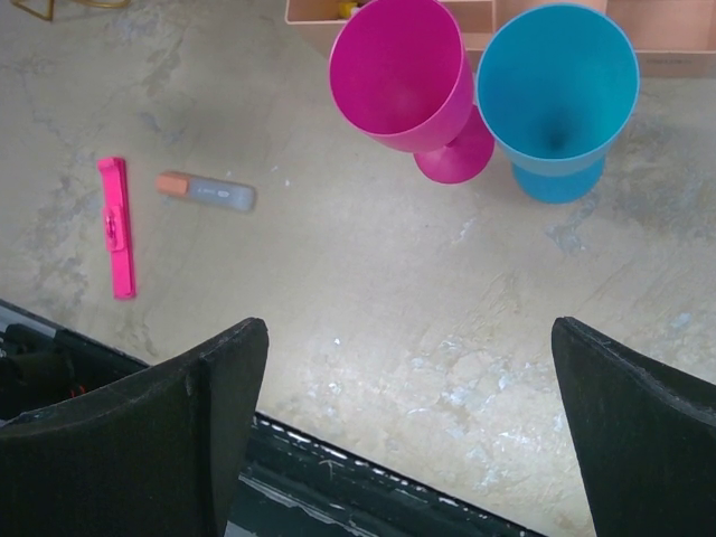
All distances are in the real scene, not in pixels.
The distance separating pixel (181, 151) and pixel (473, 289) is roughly 14 inches.
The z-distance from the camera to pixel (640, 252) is 14 inches.
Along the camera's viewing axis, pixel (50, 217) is 25 inches out.
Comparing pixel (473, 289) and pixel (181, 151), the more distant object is pixel (181, 151).
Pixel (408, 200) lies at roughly 18 inches from the camera.
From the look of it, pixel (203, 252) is 21 inches from the camera.
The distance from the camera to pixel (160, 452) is 4 inches.
